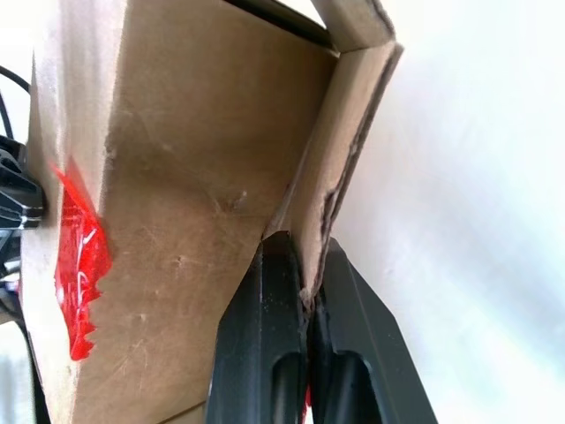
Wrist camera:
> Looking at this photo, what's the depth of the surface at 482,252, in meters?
about 0.103 m
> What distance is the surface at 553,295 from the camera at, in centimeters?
about 9.1 cm
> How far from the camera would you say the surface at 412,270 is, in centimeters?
about 11.8 cm
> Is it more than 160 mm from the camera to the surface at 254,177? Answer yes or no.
no
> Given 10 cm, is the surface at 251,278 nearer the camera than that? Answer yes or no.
yes
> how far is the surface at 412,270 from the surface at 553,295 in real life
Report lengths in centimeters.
about 3.9 cm
